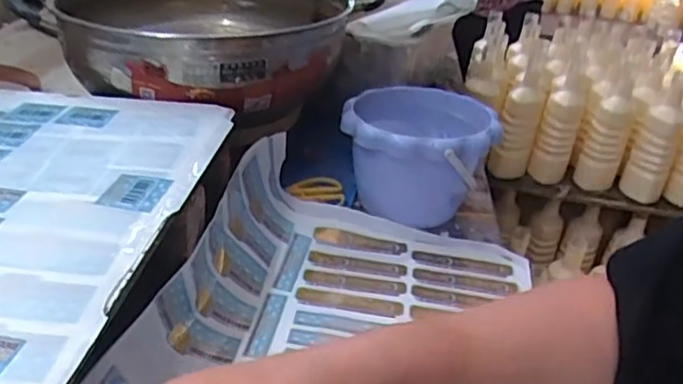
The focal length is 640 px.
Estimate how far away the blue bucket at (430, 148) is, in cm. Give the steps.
Edges: (340, 130), (502, 130)
Actual size ≈ 16.3 cm
Size in the image = 502 − 340 = 162 px
Distance = focal length × actual size ÷ size in the image = 640 × 16.3 ÷ 162 = 64.4 cm
